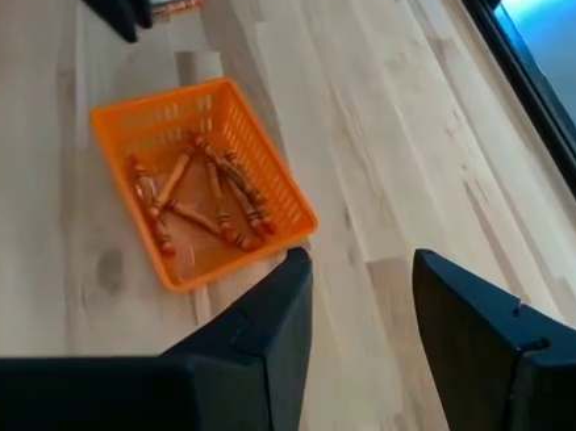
- Compute the lateral displacement of the orange basket at [144, 126] from the center of the fingertips.
A) left by 15.8 centimetres B) right by 15.8 centimetres
- A
